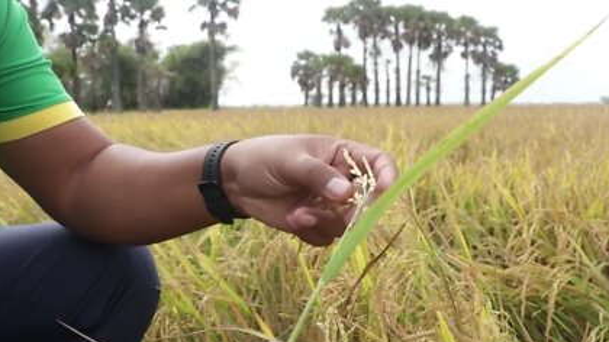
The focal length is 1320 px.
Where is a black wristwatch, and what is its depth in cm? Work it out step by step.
Position in the image: (215, 186)
Edge pixels: (212, 145), (222, 222)
Size in pixels = √((222 − 212)² + (222 − 145)²) = 78 px
Real size ≈ 7.1 cm
Depth = focal length × real size / size in pixels = 1320 × 7.1 / 78 = 120.2 cm
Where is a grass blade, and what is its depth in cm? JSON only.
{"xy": [416, 174], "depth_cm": 80.6}
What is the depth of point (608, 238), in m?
1.751
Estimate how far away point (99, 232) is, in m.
1.303
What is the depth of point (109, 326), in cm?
134.1
